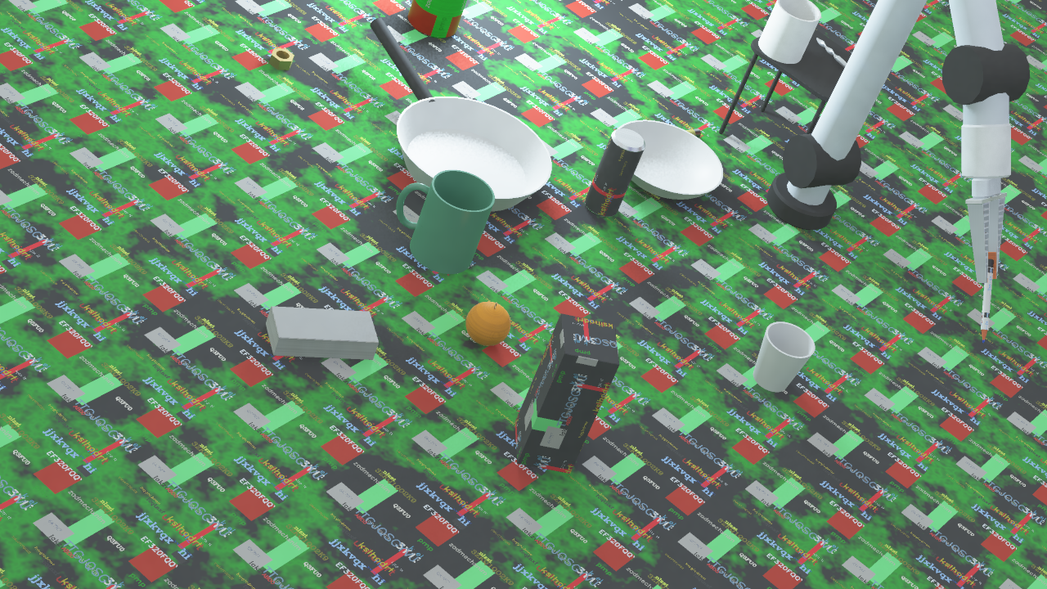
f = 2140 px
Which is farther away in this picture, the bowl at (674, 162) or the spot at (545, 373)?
bowl at (674, 162)
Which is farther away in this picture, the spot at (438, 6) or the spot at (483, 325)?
spot at (438, 6)
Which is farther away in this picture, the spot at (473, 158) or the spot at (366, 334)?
spot at (473, 158)
